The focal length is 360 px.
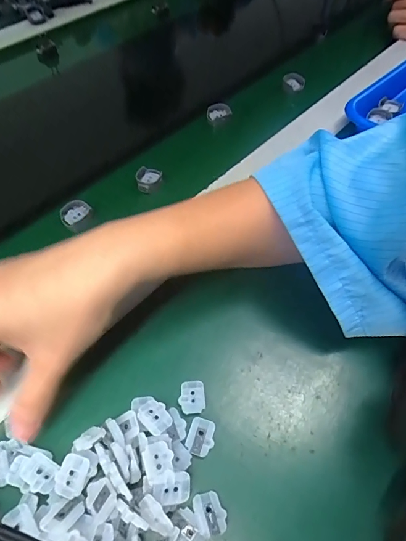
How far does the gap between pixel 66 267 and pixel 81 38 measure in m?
0.65

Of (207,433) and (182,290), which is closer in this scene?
(207,433)

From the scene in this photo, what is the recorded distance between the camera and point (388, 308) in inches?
9.21

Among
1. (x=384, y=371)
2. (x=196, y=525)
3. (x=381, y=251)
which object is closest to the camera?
(x=196, y=525)

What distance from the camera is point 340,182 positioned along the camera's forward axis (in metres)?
0.24

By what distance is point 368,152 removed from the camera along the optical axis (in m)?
0.24

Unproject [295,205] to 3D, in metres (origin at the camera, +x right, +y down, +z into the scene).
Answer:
(0.059, -0.041, 0.229)

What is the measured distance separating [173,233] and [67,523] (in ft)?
0.55

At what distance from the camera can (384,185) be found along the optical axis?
0.23m

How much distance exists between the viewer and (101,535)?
190mm

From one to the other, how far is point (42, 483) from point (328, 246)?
222 millimetres

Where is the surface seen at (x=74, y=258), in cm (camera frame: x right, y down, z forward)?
(-7.0, -0.7, 19.7)

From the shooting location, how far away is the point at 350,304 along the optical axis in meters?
0.23

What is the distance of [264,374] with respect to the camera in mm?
252

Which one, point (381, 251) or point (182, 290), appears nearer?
point (381, 251)

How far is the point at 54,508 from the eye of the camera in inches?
7.77

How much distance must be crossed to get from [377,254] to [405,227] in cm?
2.3

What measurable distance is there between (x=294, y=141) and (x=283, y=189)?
20.4cm

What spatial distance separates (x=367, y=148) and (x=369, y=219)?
0.172 ft

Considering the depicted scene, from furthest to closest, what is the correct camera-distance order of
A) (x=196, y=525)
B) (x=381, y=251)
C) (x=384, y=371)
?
(x=384, y=371)
(x=381, y=251)
(x=196, y=525)

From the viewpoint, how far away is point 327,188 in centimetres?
24.2

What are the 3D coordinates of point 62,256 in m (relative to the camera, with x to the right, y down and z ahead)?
(-0.079, -0.008, 0.200)
